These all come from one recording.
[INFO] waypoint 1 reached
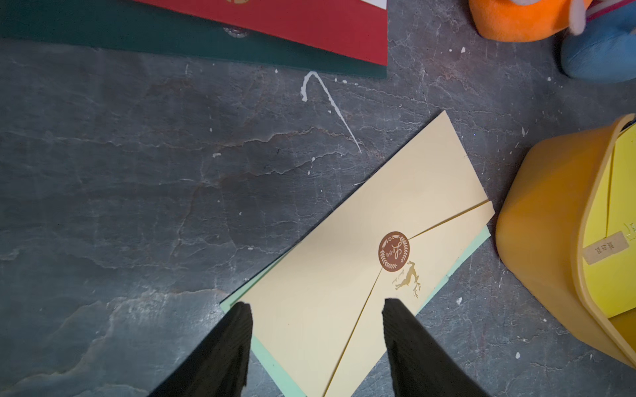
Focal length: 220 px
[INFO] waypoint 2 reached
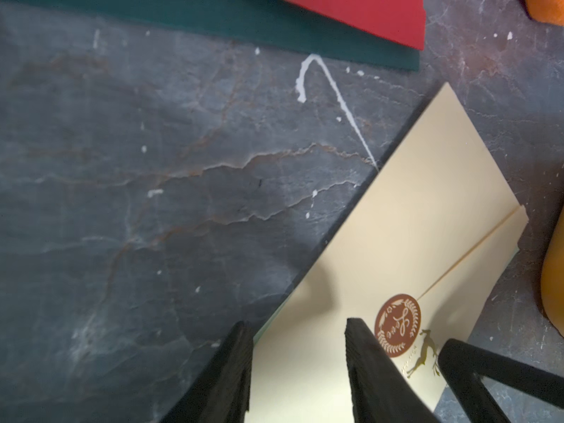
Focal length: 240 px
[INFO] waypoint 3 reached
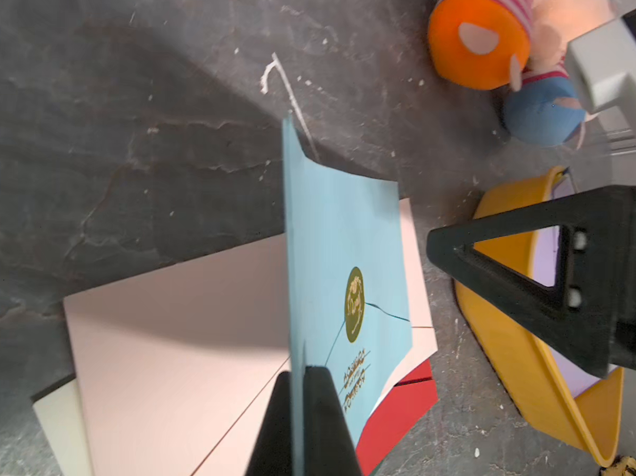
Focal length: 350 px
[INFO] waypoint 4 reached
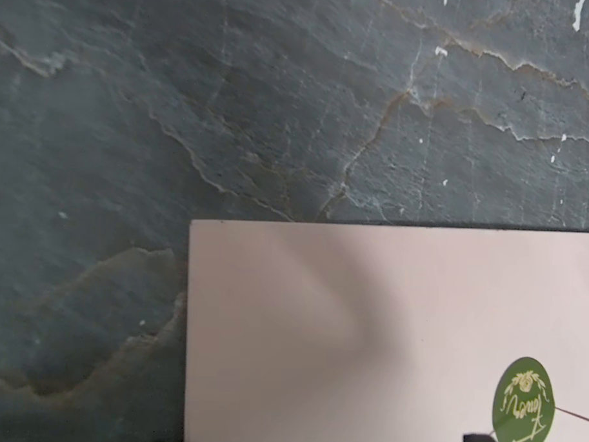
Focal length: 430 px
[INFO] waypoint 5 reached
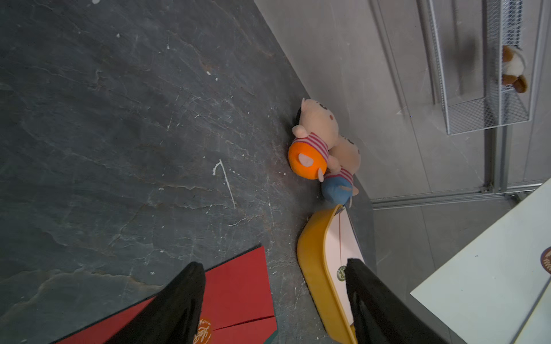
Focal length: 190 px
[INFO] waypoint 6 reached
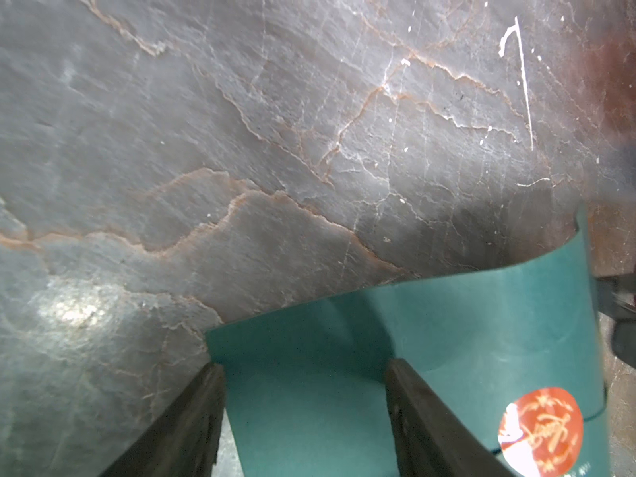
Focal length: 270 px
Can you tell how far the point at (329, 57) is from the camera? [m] ~0.106 meters
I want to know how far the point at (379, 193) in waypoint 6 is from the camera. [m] ~0.121 meters
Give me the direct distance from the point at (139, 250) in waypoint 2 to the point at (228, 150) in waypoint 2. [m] ~0.046 meters
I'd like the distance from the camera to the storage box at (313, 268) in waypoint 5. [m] ~0.331 meters
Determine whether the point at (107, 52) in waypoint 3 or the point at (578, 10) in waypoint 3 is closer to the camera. the point at (107, 52) in waypoint 3
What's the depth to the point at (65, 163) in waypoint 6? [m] ~0.074 meters
